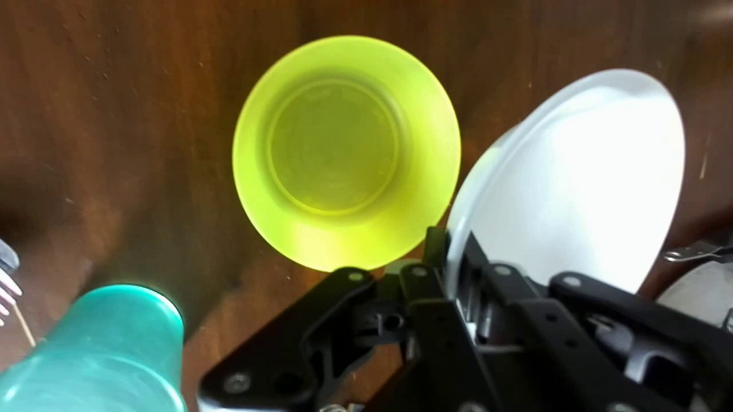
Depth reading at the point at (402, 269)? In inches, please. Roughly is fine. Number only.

5

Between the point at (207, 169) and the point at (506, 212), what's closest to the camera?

point at (506, 212)

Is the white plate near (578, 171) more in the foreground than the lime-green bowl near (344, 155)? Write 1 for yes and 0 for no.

1

